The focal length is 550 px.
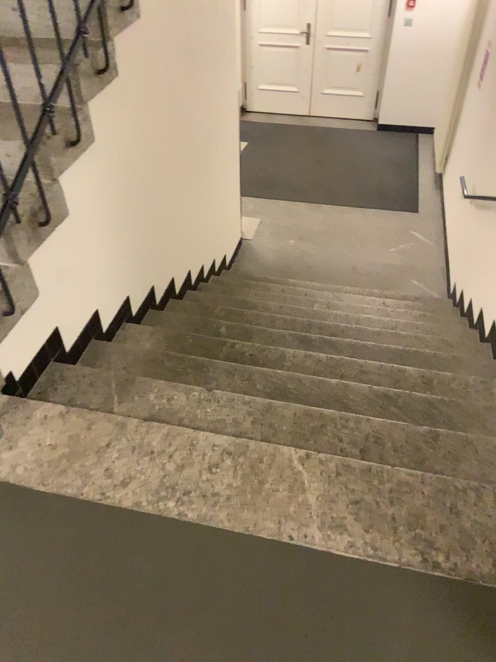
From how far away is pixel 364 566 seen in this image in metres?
1.38

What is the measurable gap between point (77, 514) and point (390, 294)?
3252mm

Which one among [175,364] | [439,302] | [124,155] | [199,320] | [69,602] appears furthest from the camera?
[439,302]

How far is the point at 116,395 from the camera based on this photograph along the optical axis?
2018 mm

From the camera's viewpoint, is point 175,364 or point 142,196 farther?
point 142,196

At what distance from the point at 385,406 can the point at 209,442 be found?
2.67 ft

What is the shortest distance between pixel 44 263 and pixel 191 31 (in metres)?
1.86

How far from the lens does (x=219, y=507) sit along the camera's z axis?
1.51m

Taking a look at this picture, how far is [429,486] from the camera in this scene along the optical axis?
157 centimetres

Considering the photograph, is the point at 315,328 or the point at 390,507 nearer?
the point at 390,507

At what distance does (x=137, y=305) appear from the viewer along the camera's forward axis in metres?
2.98

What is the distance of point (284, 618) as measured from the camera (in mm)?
1300

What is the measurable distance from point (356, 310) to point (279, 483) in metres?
2.30

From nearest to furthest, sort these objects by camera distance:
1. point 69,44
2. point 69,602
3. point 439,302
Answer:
point 69,602 → point 69,44 → point 439,302

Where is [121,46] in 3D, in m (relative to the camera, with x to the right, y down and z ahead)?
(-0.53, -1.16, 2.29)

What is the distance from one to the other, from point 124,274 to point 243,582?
1.76 meters

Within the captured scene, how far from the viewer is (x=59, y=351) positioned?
2188 mm

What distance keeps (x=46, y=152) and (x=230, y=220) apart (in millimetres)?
3101

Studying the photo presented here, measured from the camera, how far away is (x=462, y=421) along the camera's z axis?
208 cm

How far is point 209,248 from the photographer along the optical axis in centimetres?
430

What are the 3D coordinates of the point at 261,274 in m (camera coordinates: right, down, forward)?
(0.11, -0.41, 4.49)

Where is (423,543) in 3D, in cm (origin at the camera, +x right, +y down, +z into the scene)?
(46, 57, 143)

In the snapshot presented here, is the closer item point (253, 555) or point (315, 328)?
point (253, 555)
